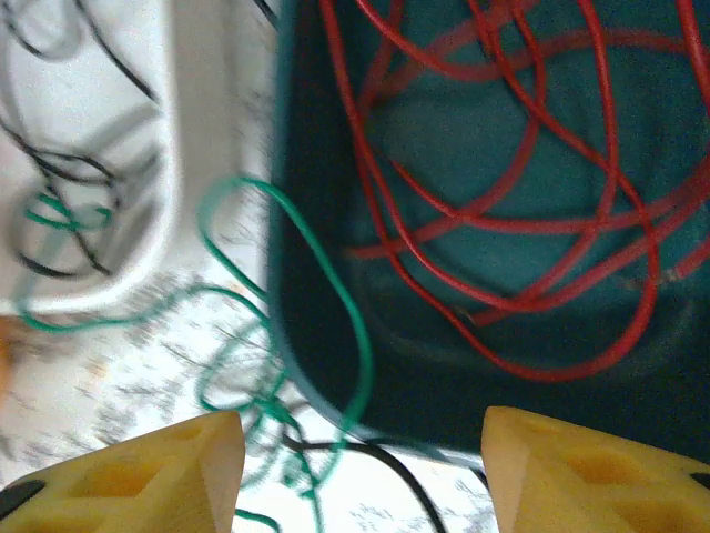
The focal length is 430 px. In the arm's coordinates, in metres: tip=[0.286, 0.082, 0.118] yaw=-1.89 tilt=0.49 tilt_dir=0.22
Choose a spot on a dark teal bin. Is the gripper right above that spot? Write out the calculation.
Dark teal bin: at (455, 132)
Spot straight below the gripper: (420, 342)
Error right in the picture: about 0.017 m
Error up in the picture: about 0.090 m
Picture right, in the arm's axes = (cos(yaw), sin(yaw)) = (cos(-1.89), sin(-1.89)) = (-0.314, -0.949)
Picture up, in the arm's axes = (-sin(yaw), cos(yaw)) = (0.949, -0.314)
Move = error right * picture right + error up * picture up = 0.017 * (-0.314, -0.949) + 0.090 * (0.949, -0.314) = (0.080, -0.044) m
Goal = tip + move = (0.286, 0.082) + (0.080, -0.044) = (0.366, 0.038) m
Length of the move = sqrt(0.080^2 + (-0.044)^2) = 0.091 m
Lined up (within 0.02 m)? 0.091 >= 0.02, so no
